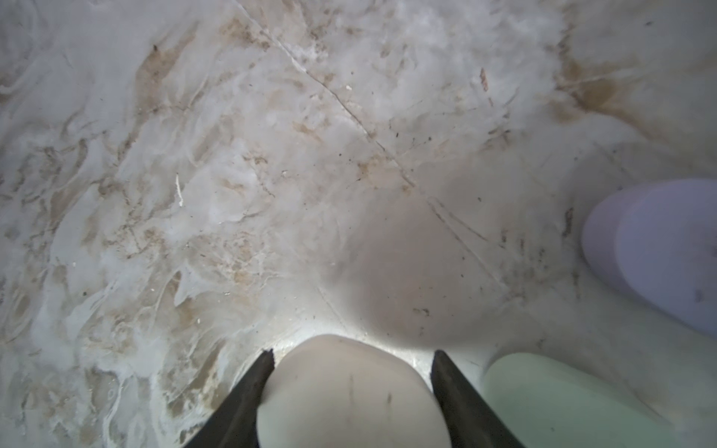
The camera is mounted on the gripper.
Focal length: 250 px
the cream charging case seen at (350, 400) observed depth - 7.2 centimetres.
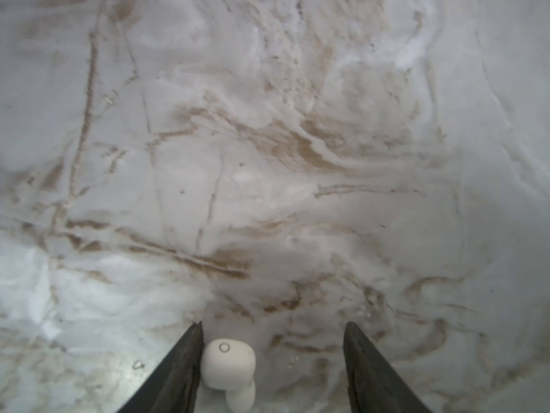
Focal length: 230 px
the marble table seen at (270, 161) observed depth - 11.0 centimetres.
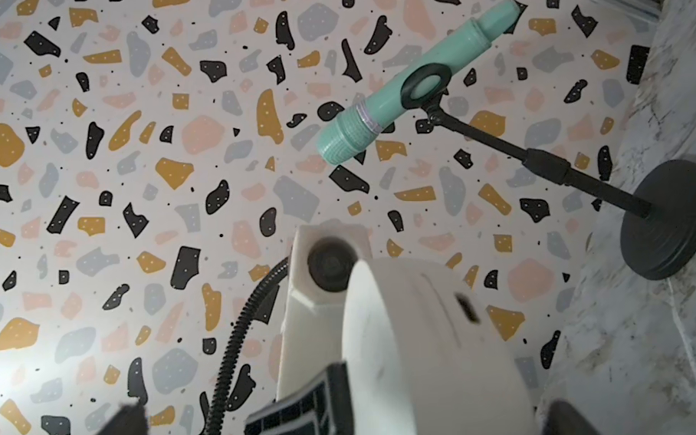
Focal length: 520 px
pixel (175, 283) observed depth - 74.2 centimetres.
